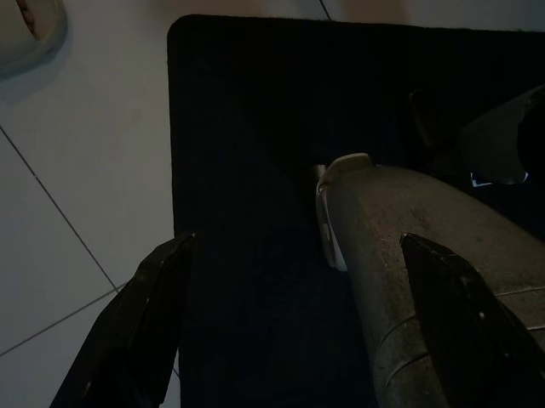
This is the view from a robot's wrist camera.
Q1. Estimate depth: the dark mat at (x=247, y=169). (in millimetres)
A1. 598 millimetres

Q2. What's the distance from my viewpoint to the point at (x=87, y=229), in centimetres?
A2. 60.4 centimetres

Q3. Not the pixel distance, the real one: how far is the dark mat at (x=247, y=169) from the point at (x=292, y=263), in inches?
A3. 7.2 inches

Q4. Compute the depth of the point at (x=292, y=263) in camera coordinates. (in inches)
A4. 23.8 inches

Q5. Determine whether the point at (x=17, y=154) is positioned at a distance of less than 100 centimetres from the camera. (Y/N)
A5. Y

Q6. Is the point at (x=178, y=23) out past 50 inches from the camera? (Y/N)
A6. N

